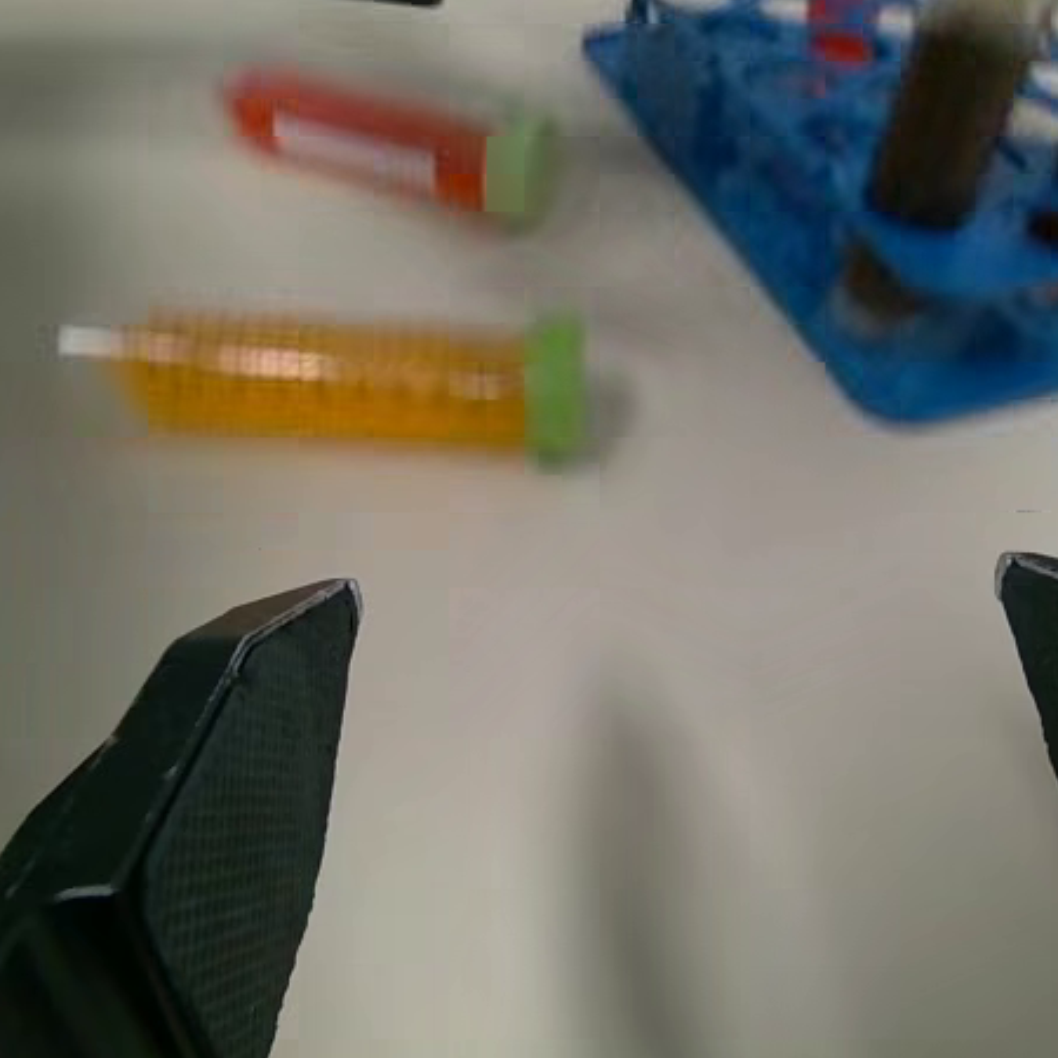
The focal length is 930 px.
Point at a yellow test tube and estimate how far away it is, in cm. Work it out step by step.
Position in the image: (231, 375)
Edges: (120, 386), (583, 389)
Size in pixels = √((583 - 120)² + (389 - 386)²) = 463 px
Actual size ≈ 10.3 cm
Depth = focal length · actual size / size in pixels = 930 · 10.3 / 463 = 20.7 cm
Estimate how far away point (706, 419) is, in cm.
23.8
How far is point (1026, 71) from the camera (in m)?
0.195
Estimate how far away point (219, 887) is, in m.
0.065
